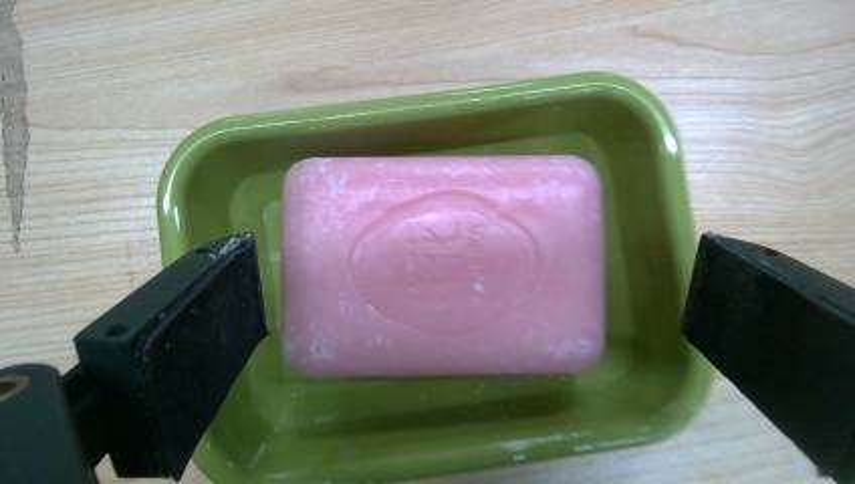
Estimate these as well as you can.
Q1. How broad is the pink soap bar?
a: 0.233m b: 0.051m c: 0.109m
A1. b

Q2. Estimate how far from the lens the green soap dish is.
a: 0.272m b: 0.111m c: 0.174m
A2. b

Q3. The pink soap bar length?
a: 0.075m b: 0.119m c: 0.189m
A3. a

